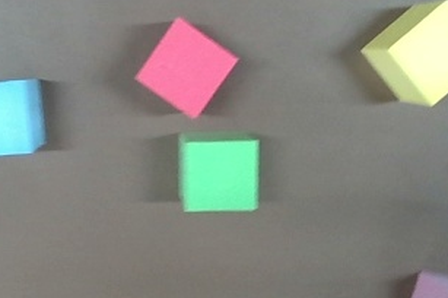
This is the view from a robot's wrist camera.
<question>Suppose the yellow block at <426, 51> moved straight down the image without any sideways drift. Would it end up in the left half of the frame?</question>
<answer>no</answer>
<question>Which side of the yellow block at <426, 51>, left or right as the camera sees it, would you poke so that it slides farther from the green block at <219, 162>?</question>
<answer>left</answer>
